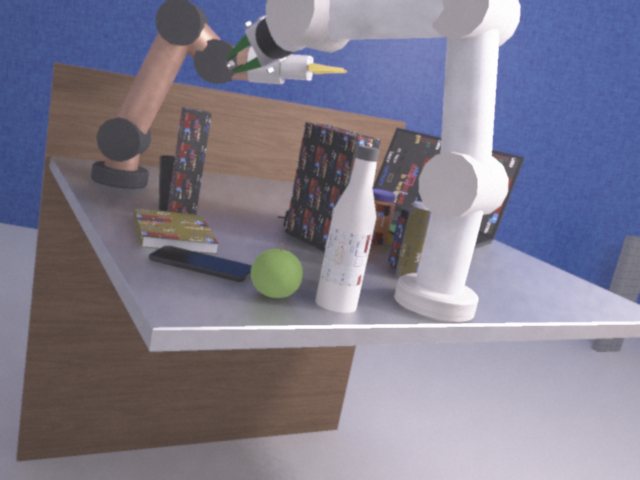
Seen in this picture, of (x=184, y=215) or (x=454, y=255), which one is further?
(x=184, y=215)

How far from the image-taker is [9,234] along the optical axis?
3.633m

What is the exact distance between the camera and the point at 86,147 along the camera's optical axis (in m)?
1.650

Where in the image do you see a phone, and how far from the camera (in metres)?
(201, 263), 1.012 metres

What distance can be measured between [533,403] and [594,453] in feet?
1.198

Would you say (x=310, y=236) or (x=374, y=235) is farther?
(x=374, y=235)

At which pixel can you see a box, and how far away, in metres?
(322, 180), 1.246 metres

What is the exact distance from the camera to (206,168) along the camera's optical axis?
1.807 metres

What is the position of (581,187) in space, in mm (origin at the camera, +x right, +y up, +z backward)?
(1505, 302, -3872)

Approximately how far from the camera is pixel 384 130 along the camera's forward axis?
2027 mm

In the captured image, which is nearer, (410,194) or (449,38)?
(449,38)

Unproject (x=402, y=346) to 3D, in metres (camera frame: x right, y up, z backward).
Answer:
(0.388, -0.501, -3.166)

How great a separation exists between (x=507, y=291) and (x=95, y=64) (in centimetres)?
301.4

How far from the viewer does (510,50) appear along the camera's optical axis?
3665 mm

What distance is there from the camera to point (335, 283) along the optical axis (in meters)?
0.937

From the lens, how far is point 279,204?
62.52 inches

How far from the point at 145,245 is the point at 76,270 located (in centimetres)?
75.8

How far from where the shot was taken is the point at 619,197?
3.896 metres

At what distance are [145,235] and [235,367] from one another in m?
1.055
